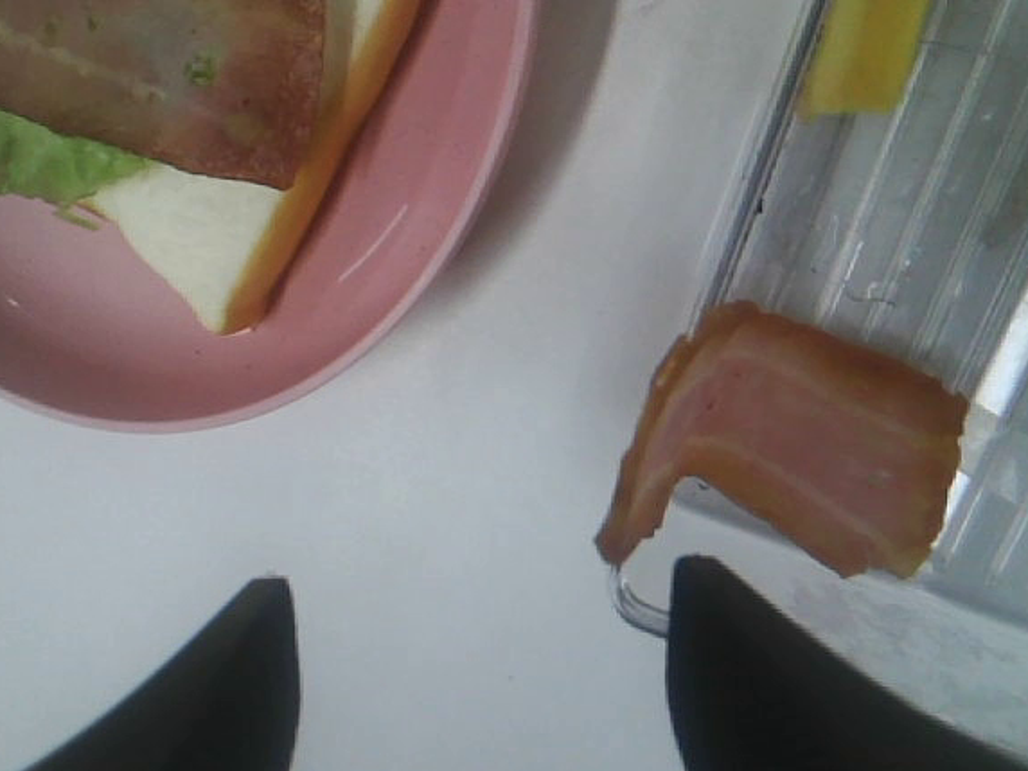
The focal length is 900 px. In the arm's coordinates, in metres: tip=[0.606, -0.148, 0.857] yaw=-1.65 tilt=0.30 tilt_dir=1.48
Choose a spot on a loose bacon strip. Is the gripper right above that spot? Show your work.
Loose bacon strip: at (789, 459)
Going straight down, the gripper lands at: (591, 372)
Gap right in the image ≈ 0.046 m
Gap up in the image ≈ -0.007 m
Image right, in the arm's axes = (cos(yaw), sin(yaw)) = (cos(-1.65), sin(-1.65)) = (-0.079, -0.997)
Image up, in the arm's axes = (-sin(yaw), cos(yaw)) = (0.997, -0.079)
Move = gap right × image right + gap up × image up = 0.046 × (-0.079, -0.997) + (-0.007) × (0.997, -0.079) = (-0.011, -0.045) m
Target = tip + move = (0.606, -0.148) + (-0.011, -0.045) = (0.595, -0.193) m
Length of the move = √((-0.011)² + (-0.045)²) = 0.046 m
Lined up (within 0.02 m)? 0.046 ≥ 0.02, so no
